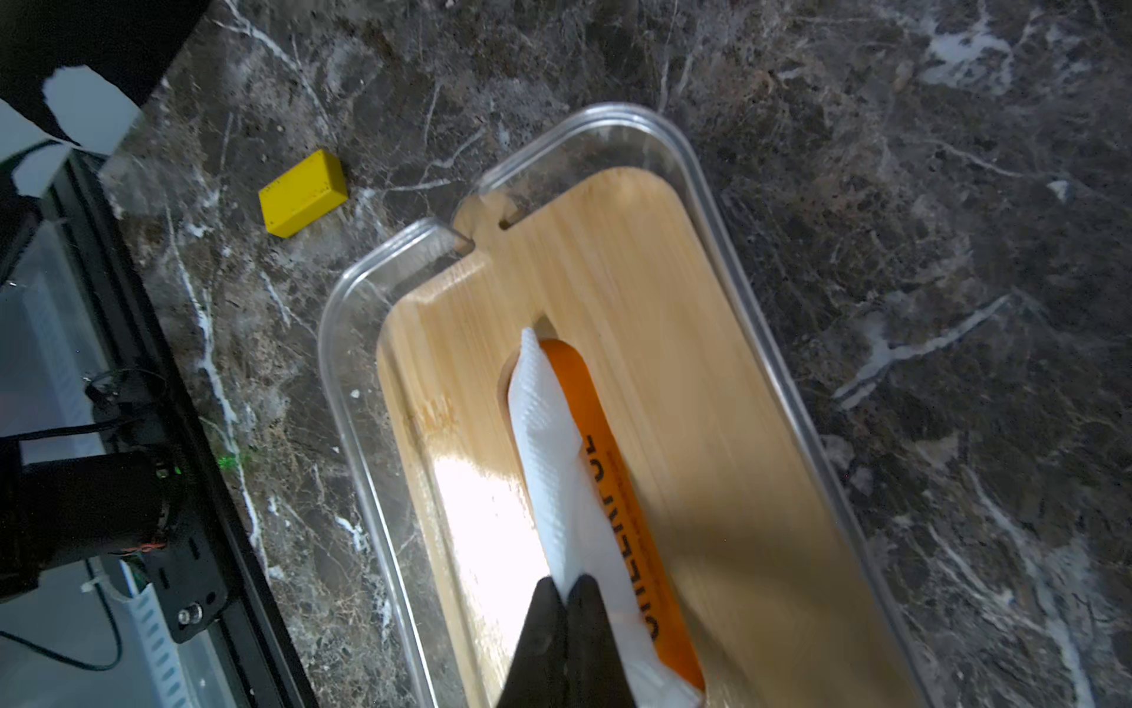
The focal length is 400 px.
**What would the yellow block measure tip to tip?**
approx. 6.2 centimetres

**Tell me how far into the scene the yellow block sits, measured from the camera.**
approx. 25.2 centimetres

